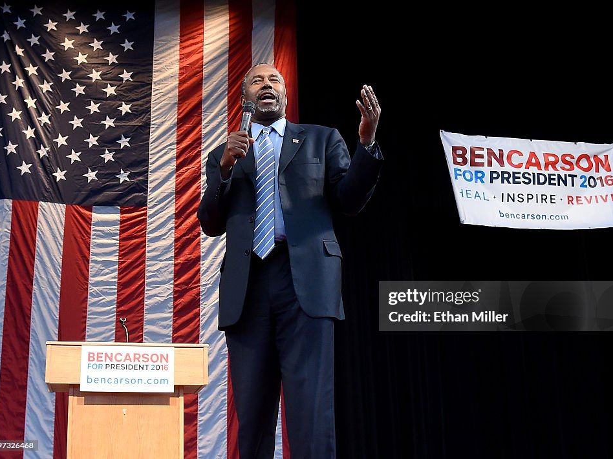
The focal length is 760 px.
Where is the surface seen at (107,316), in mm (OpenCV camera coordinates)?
(-1150, 500, 4422)

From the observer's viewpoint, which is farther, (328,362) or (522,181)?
(522,181)

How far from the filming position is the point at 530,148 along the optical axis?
5.15 meters

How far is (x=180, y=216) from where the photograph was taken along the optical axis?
182 inches

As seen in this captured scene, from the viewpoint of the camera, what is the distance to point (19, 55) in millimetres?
4823

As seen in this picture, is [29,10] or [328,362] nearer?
[328,362]

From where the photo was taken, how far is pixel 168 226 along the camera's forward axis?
15.1 ft

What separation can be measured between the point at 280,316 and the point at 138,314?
2661mm

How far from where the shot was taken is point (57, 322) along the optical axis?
4.37 meters

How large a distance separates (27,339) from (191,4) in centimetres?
239

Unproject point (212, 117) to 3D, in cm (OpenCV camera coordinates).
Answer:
(-59, -71, 483)

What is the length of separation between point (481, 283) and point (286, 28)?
2.14 m

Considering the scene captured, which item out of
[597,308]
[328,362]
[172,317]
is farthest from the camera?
[597,308]

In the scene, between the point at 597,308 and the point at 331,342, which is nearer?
the point at 331,342

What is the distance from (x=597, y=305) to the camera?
17.4 feet

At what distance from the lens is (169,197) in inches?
184

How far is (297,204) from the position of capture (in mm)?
2051

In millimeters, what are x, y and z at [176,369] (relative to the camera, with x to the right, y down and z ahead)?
(-387, 417, 2277)

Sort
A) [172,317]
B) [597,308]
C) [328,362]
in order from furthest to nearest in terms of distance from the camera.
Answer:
[597,308] > [172,317] > [328,362]

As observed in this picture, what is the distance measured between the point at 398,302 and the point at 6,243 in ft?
8.01

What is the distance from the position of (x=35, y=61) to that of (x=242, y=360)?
353 centimetres

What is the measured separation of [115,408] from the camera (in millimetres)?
2223

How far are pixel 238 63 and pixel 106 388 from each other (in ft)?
10.3
